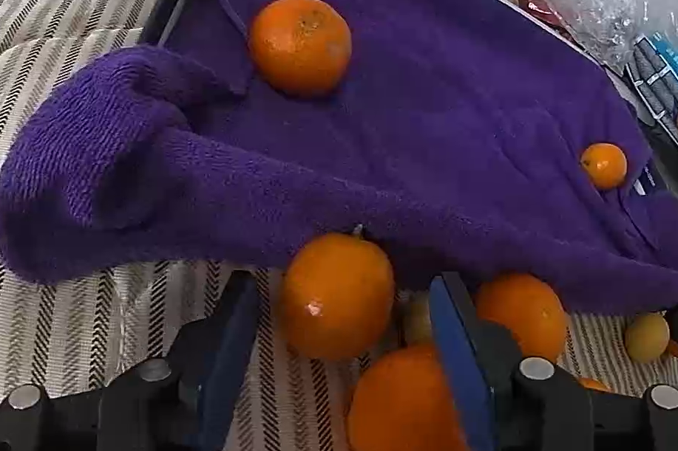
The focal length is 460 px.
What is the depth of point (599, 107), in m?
0.32
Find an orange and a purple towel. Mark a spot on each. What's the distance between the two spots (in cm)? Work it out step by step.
Orange: at (338, 295), depth ≈ 11.3 cm
Purple towel: at (426, 113), depth ≈ 21.8 cm
Difference in the image plane ≈ 7.2 cm
Depth difference = 21.8 − 11.3 = 10.5 cm
Distance = √(difference in the image plane² + depth difference²) = √(7.2² + 10.5²) = 12.7 cm
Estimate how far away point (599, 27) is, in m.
0.36
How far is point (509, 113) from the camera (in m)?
0.26
